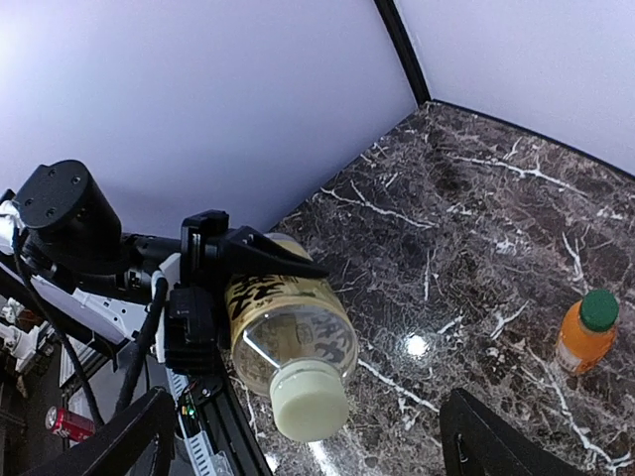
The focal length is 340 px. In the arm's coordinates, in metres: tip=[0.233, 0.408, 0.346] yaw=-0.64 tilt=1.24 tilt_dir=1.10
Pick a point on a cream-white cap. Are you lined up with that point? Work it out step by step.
Cream-white cap: at (310, 404)
Spot straight below the gripper: (349, 429)
Gap right in the picture ≈ -0.010 m
Gap up in the picture ≈ 0.008 m
Picture right, in the arm's axes = (cos(yaw), sin(yaw)) = (cos(-0.64), sin(-0.64)) = (0.802, -0.597)
Picture up, in the arm's axes = (-sin(yaw), cos(yaw)) = (0.597, 0.802)
Move = gap right * picture right + gap up * picture up = -0.010 * (0.802, -0.597) + 0.008 * (0.597, 0.802) = (-0.003, 0.012) m
New position = tip + move = (0.233, 0.408) + (-0.003, 0.012) = (0.230, 0.420) m
Length of the move = sqrt((-0.003)^2 + 0.012^2) = 0.012 m
Lined up (within 0.02 m)? 0.012 < 0.02, so yes
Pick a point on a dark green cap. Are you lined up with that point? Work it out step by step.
Dark green cap: at (598, 311)
Spot straight below the gripper: (349, 429)
Gap right in the picture ≈ 0.187 m
Gap up in the picture ≈ 0.079 m
Picture right, in the arm's axes = (cos(yaw), sin(yaw)) = (cos(-0.64), sin(-0.64)) = (0.802, -0.597)
Picture up, in the arm's axes = (-sin(yaw), cos(yaw)) = (0.597, 0.802)
Move = gap right * picture right + gap up * picture up = 0.187 * (0.802, -0.597) + 0.079 * (0.597, 0.802) = (0.197, -0.048) m
New position = tip + move = (0.233, 0.408) + (0.197, -0.048) = (0.430, 0.360) m
Length of the move = sqrt(0.197^2 + (-0.048)^2) = 0.203 m
Lined up (within 0.02 m)? 0.203 >= 0.02, so no
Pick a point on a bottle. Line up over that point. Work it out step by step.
Bottle: at (294, 341)
Spot straight below the gripper: (349, 429)
Gap right in the picture ≈ -0.025 m
Gap up in the picture ≈ 0.045 m
Picture right, in the arm's axes = (cos(yaw), sin(yaw)) = (cos(-0.64), sin(-0.64)) = (0.802, -0.597)
Picture up, in the arm's axes = (-sin(yaw), cos(yaw)) = (0.597, 0.802)
Move = gap right * picture right + gap up * picture up = -0.025 * (0.802, -0.597) + 0.045 * (0.597, 0.802) = (0.007, 0.051) m
New position = tip + move = (0.233, 0.408) + (0.007, 0.051) = (0.240, 0.459) m
Length of the move = sqrt(0.007^2 + 0.051^2) = 0.051 m
Lined up before moving (within 0.02 m)? 0.051 >= 0.02, so no
